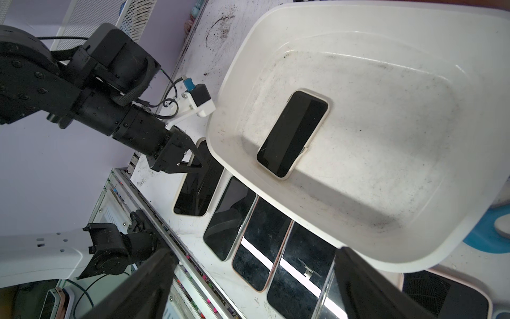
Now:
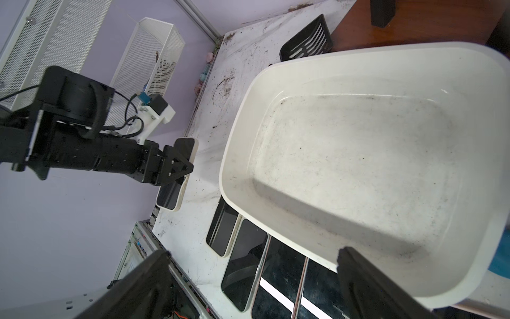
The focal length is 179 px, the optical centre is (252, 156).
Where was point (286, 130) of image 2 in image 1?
[285, 89]
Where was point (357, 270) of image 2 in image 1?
on the gripper
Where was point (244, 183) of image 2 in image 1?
[232, 139]
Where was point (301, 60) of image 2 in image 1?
[318, 4]
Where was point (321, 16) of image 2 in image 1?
out of view
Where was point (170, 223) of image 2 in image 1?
[151, 173]
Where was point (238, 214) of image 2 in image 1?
[224, 169]
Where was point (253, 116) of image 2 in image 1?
[251, 66]
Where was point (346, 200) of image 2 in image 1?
[335, 169]
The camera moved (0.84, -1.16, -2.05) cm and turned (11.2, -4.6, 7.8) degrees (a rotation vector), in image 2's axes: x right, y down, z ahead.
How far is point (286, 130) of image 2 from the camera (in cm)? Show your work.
Match in image 1: (285, 89)
Lens distortion: small
Without the rotation = (285, 89) rotated by (-11.2, 4.6, -7.8) degrees = (291, 121)
Shift in y = 121 − 130 = -9 px, too small to triangulate
Depth by eye ≈ 40.0 cm
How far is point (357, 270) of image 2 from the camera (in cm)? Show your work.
Match in image 1: it moves with the camera, so can't triangulate
Depth by eye ≈ 8.0 cm
